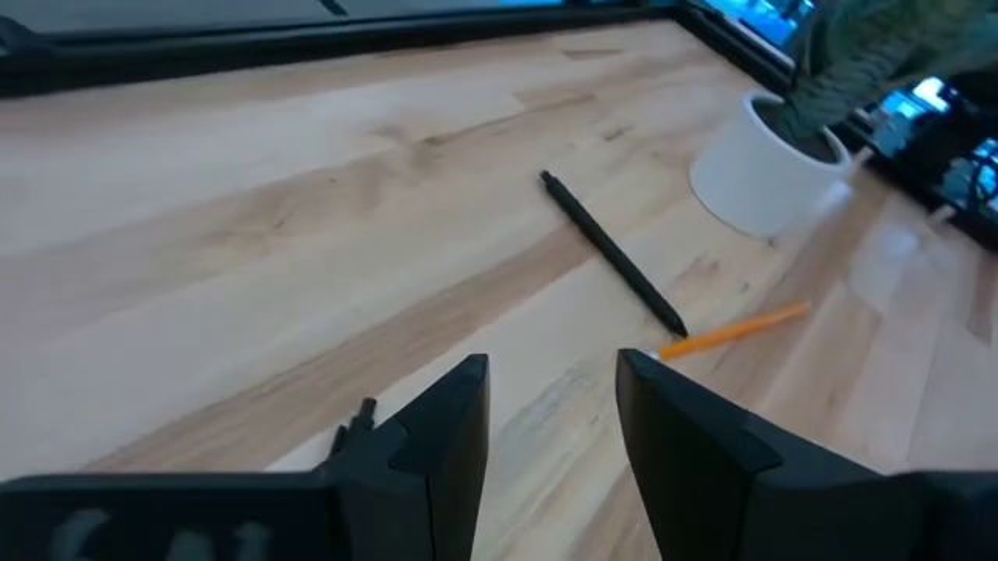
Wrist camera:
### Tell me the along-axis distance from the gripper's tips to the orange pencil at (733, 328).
20 centimeters

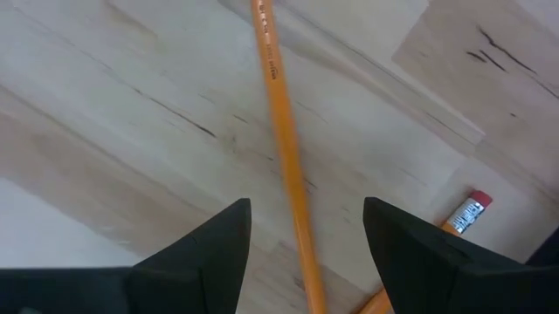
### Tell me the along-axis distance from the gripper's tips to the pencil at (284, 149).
2 centimeters

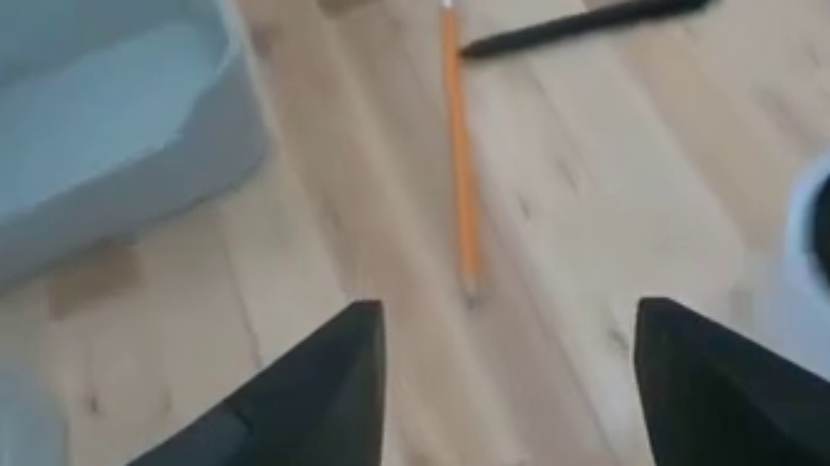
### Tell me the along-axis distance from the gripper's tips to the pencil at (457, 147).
29 centimeters

